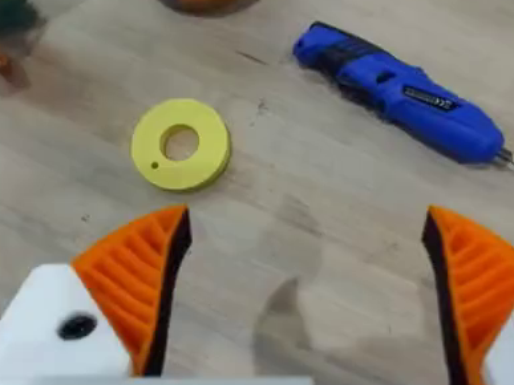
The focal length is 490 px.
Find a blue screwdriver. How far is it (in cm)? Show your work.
Position in the image: (381, 82)
Opposite edges: (397, 124), (426, 75)
Span in the image = √((426 - 397)² + (124 - 75)²) = 57 px
True span ≈ 5.0 cm
Depth = focal length · true span / span in the image = 490 · 5.0 / 57 = 43.0 cm
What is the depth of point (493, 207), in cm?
43.8
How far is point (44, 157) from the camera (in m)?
0.466
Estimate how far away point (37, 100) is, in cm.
48.2
